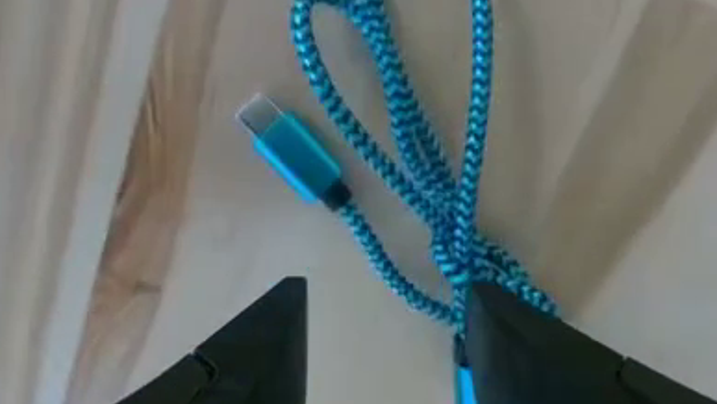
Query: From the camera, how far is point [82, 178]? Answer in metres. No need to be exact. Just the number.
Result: 0.13
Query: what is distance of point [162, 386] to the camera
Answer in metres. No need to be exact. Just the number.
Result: 0.06
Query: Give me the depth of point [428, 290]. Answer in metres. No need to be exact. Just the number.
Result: 0.15
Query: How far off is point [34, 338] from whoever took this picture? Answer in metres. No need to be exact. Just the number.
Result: 0.14
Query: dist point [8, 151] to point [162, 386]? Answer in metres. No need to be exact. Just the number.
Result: 0.08
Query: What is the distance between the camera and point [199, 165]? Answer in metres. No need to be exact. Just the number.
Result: 0.13
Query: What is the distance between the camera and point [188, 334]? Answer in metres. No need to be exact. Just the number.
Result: 0.14
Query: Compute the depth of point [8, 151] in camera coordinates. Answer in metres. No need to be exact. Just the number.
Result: 0.12
